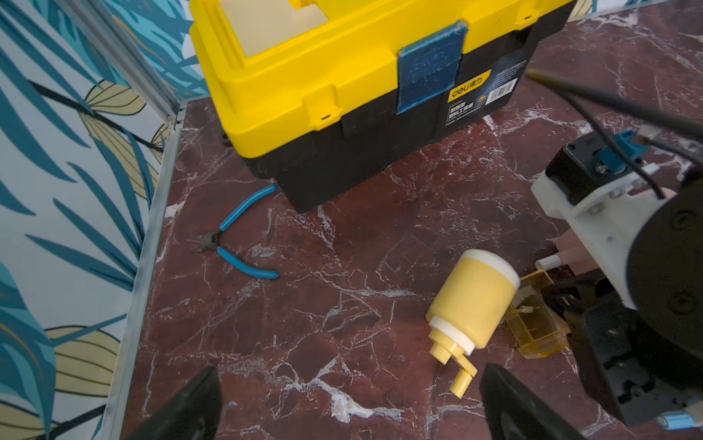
[INFO] the yellow pencil sharpener located at <472, 301> depth (cm): 19.8
[INFO] 3D dist the spot at <292, 87> to the yellow pencil sharpener located at <472, 301> (cm): 20.1
[INFO] further back: the spot at <292, 87> or the spot at <77, 247>: spot at <77, 247>
